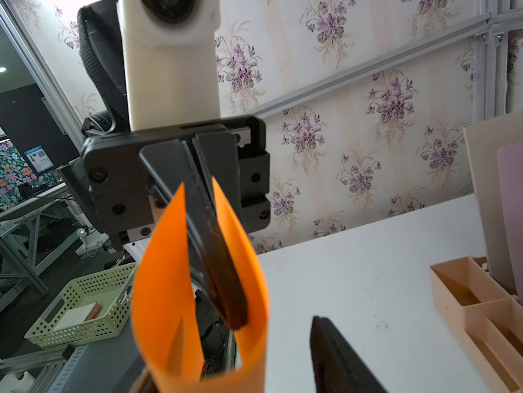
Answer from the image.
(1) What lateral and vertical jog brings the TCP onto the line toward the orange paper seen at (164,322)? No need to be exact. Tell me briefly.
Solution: Move the gripper 1 inch left and 1 inch up.
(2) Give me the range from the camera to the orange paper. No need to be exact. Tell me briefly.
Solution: It's about 3 inches away.
